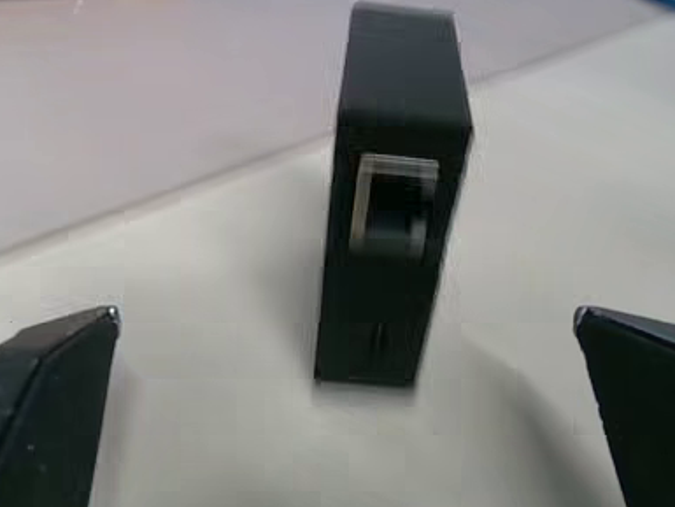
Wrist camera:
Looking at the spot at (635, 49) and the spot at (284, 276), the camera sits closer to the spot at (284, 276).
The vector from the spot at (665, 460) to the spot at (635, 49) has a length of 25.1cm.
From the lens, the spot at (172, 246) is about 16.3cm away.
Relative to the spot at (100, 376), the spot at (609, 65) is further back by 18.4cm.
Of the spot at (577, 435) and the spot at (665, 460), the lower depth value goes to the spot at (665, 460).
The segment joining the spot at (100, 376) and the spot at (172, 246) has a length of 7.3cm.
